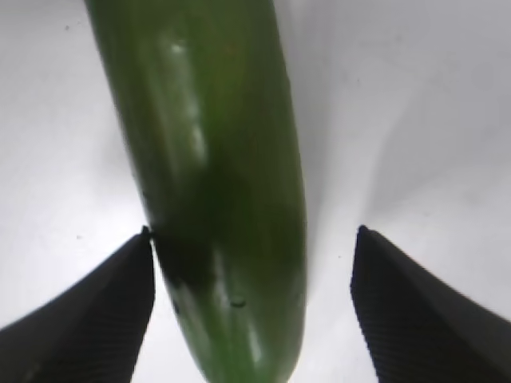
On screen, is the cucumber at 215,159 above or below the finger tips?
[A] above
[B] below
A

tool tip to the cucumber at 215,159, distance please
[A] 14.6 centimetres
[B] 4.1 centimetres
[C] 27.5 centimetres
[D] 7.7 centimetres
B

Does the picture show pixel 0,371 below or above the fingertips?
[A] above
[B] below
B

